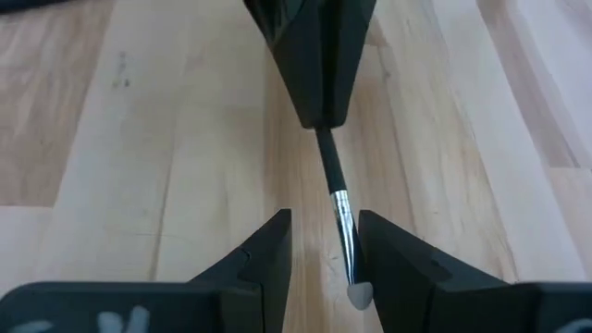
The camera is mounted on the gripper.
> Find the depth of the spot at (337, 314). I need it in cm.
12.5
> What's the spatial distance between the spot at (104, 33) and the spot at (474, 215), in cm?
22.1
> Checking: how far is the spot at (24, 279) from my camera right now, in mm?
109
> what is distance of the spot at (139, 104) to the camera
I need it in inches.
5.8
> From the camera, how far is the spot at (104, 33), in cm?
16.0
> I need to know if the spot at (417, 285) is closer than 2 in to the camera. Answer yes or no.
no
